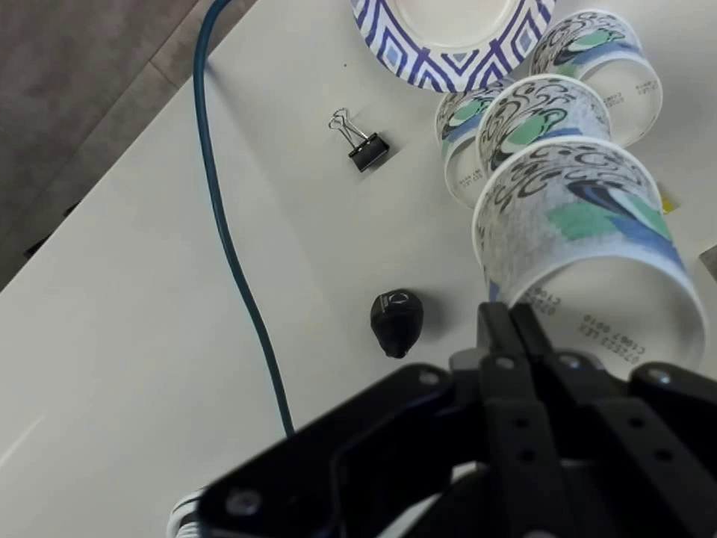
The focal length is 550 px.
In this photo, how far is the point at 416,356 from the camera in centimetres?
62.6

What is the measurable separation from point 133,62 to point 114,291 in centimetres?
95.8

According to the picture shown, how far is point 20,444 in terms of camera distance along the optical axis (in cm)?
84.7

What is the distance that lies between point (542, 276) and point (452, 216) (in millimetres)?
365

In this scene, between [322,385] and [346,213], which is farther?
[322,385]

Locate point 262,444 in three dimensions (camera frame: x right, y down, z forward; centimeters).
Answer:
(-12.8, 23.7, 75.4)

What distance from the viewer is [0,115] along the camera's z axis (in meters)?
1.539

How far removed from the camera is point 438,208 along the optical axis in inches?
20.62

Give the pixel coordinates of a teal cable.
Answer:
[216,202]

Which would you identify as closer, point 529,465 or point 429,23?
point 529,465

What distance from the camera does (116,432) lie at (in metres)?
0.792

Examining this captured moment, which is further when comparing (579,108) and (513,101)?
(513,101)

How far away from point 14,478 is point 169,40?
98.9 cm

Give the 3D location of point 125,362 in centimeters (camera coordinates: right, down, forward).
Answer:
(-28.9, 11.7, 71.4)

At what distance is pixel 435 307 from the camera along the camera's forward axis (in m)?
0.585

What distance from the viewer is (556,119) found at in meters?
0.284

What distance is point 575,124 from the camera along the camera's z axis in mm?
279

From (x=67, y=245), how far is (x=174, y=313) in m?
0.132
